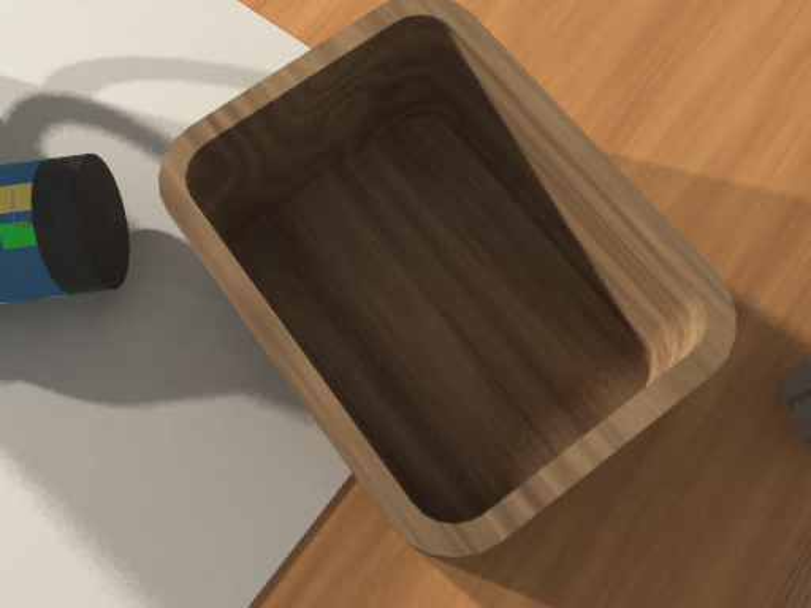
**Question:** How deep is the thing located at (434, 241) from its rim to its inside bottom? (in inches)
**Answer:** 2.5

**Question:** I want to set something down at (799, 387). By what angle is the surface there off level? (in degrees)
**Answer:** 90

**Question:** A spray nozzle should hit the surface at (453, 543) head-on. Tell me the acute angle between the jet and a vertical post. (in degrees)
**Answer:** 0

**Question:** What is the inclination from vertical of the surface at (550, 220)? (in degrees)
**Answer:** 0

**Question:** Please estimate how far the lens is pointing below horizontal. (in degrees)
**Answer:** 72

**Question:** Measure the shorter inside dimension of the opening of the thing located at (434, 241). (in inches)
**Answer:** 3.9

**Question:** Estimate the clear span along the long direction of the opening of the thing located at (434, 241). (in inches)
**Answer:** 5.5

